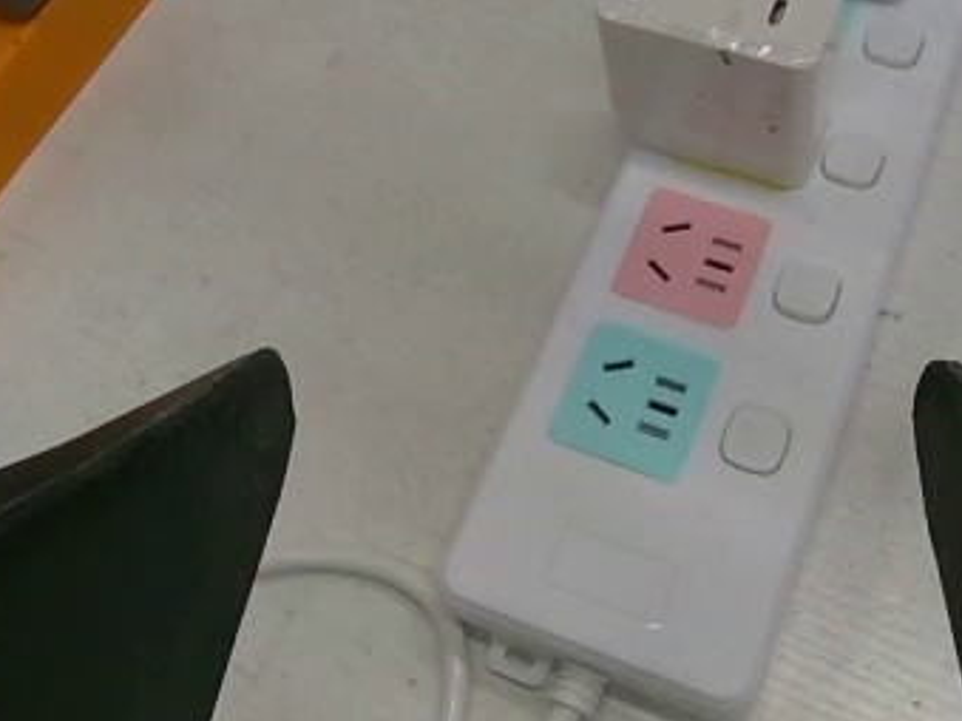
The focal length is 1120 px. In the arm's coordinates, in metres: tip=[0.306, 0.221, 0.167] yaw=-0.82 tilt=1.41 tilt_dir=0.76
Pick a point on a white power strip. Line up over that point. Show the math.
White power strip: at (634, 532)
Spot straight below the gripper: (653, 596)
Offset right in the image ≈ -0.005 m
Offset up in the image ≈ 0.014 m
Image right, in the arm's axes = (cos(yaw), sin(yaw)) = (cos(-0.82), sin(-0.82)) = (0.682, -0.731)
Image up, in the arm's axes = (-sin(yaw), cos(yaw)) = (0.731, 0.682)
Move = offset right × image right + offset up × image up = -0.005 × (0.682, -0.731) + 0.014 × (0.731, 0.682) = (0.007, 0.013) m
Target = tip + move = (0.306, 0.221) + (0.007, 0.013) = (0.313, 0.234) m
Length of the move = √(0.007² + 0.013²) = 0.015 m
Lined up before moving (within 0.02 m)? 0.015 < 0.02, so yes
